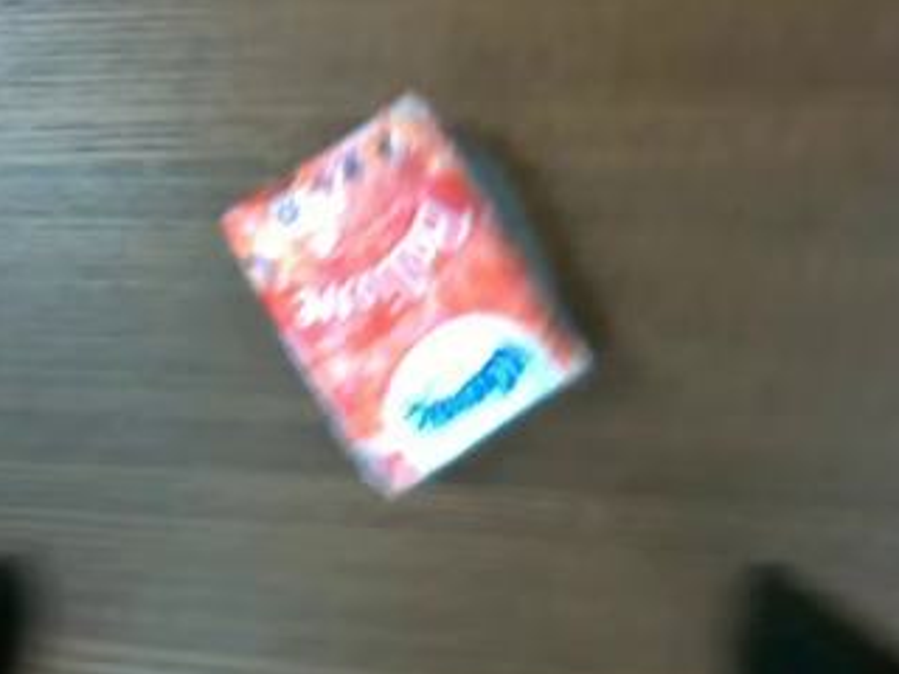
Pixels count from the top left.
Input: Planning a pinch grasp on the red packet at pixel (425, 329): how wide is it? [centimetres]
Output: Just about 6 centimetres.
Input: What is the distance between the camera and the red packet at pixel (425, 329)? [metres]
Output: Looks like 0.20 metres.
